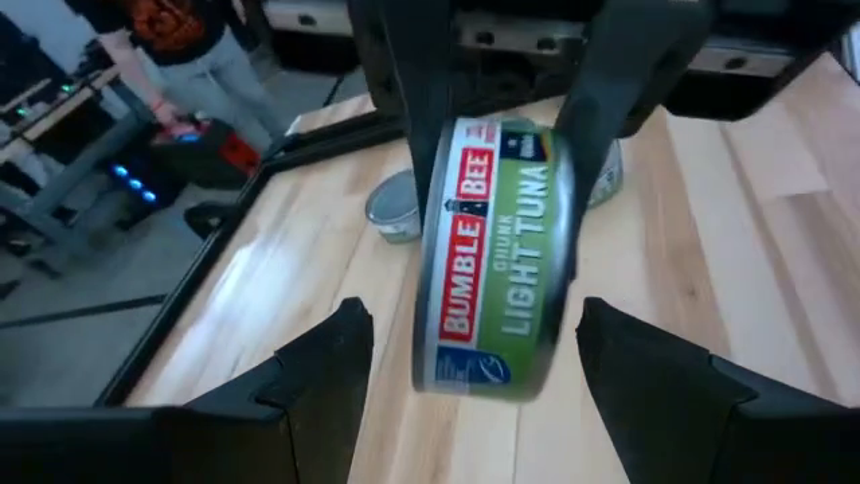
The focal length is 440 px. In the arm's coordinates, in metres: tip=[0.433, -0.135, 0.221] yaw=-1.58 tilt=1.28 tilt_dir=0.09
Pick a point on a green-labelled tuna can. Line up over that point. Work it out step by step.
Green-labelled tuna can: at (496, 262)
Where the gripper would land: (474, 321)
Offset right in the picture ≈ 0.009 m
Offset up in the picture ≈ 0.006 m
Picture right, in the arm's axes = (cos(yaw), sin(yaw)) = (cos(-1.58), sin(-1.58)) = (-0.009, -1.000)
Picture up, in the arm's axes = (-sin(yaw), cos(yaw)) = (1.000, -0.009)
Move = offset right × picture right + offset up × picture up = 0.009 × (-0.009, -1.000) + 0.006 × (1.000, -0.009) = (0.006, -0.009) m
New position = tip + move = (0.433, -0.135) + (0.006, -0.009) = (0.439, -0.144) m
Distance to move = √(0.006² + (-0.009)²) = 0.011 m
Lined up before the move (within 0.02 m)? 0.011 < 0.02, so yes
